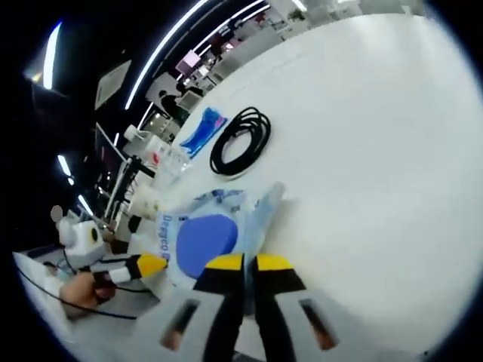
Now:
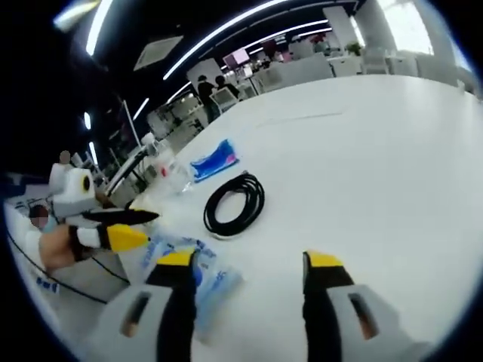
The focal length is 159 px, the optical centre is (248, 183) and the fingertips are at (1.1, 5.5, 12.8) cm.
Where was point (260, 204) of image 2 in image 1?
[267, 129]
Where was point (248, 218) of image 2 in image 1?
[258, 145]
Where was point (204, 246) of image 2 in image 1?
[223, 191]
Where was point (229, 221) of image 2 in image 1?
[239, 156]
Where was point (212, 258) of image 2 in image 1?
[240, 194]
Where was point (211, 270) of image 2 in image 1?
[245, 206]
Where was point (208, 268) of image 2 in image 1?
[241, 208]
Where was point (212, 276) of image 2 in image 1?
[249, 212]
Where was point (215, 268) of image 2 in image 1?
[249, 201]
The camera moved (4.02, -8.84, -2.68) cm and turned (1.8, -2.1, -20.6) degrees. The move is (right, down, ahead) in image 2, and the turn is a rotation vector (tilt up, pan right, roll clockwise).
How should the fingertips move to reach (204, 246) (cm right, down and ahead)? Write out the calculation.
Match in image 1: (223, 191)
Lens distortion: too large to triangulate
Estimated depth ~ 21.6 cm
Right of the camera ~ -6.6 cm
Down from the camera ~ 9.4 cm
Offset = (right, down, depth) - fingertips = (-6.6, 9.4, 21.6) - (1.1, 5.5, 12.8) = (-7.7, 3.9, 8.8) cm
Between the fingers? no
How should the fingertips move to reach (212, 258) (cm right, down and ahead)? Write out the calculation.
Match in image 1: (240, 194)
Lens distortion: too large to triangulate
Estimated depth ~ 19.0 cm
Right of the camera ~ -4.8 cm
Down from the camera ~ 10.0 cm
Offset = (right, down, depth) - fingertips = (-4.8, 10.0, 19.0) - (1.1, 5.5, 12.8) = (-5.9, 4.5, 6.2) cm
Between the fingers? no
